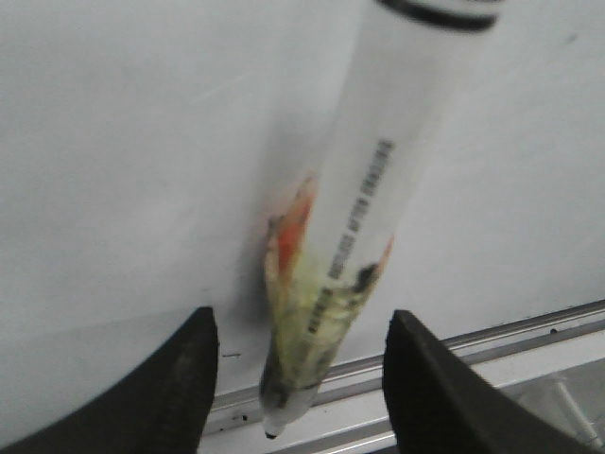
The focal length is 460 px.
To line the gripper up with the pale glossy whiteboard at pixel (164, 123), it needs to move 24 millimeters to the left.
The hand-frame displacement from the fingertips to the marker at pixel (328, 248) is 5 millimeters to the right, 37 millimeters up and 24 millimeters back.
